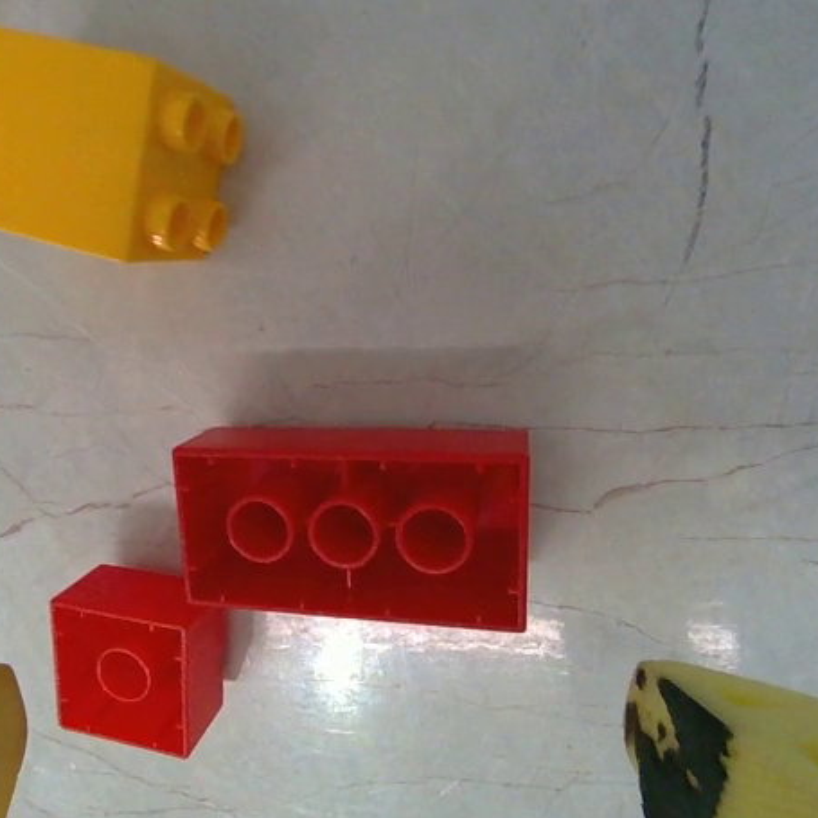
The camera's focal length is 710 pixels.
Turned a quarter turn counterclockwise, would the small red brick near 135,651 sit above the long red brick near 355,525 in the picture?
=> no
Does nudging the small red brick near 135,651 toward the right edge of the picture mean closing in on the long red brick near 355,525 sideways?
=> yes
